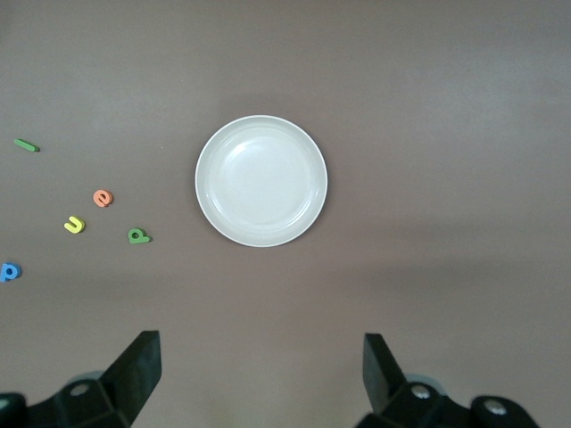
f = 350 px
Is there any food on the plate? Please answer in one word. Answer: No
Find the depth of the spot at <83, 358>. I need it in inches. Answer: 23.5 inches
For this image, determine the depth of the beige plate at <260, 181>. I need it in inches. Answer: 21.2 inches
depth from camera for the spot at <500, 70>
I need it in inches. Answer: 20.3 inches
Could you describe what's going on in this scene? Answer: A round, pale plate sits on a plain greyish-brown surface, with a few small colourful letter-shaped pieces scattered to its left. Two dark gripper fingers reach in from the bottom of the view.
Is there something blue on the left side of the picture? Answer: Yes, there is a blue letter-shaped piece near the left edge.
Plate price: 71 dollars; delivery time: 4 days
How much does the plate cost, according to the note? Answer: 71 dollars
Work out how far the spot at <557, 208> is from the camera's viewpoint. I need it in inches. Answer: 21.9 inches
